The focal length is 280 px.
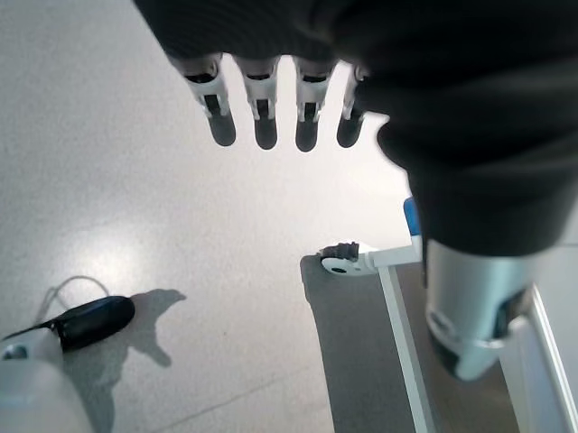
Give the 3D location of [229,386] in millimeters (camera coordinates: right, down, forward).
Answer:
(-129, 303, 556)

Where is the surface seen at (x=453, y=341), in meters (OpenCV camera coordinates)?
(0.042, 0.029, 0.075)

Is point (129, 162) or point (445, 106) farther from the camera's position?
point (129, 162)

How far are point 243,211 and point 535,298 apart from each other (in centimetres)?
53.3

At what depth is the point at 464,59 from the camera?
0.045 meters

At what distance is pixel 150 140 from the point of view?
589 millimetres

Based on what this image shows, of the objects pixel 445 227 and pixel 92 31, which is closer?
pixel 445 227

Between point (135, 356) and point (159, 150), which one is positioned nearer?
point (135, 356)

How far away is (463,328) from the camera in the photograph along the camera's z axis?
0.072 m

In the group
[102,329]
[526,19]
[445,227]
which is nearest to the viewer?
[526,19]

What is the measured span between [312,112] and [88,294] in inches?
20.41

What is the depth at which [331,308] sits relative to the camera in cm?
72.6

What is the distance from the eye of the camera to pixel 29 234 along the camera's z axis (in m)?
0.458

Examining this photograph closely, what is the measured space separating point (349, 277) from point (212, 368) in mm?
412

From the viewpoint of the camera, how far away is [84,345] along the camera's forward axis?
1.484 ft

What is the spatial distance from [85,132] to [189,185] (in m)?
0.202

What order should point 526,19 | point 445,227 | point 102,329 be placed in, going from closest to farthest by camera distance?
point 526,19
point 445,227
point 102,329

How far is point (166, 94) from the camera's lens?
2.072 feet

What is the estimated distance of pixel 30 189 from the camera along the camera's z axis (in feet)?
1.543

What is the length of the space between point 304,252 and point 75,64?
616 millimetres

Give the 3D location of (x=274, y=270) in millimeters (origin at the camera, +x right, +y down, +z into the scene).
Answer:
(-50, 89, 664)

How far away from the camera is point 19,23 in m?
0.516

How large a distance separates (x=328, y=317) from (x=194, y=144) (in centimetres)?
52.1
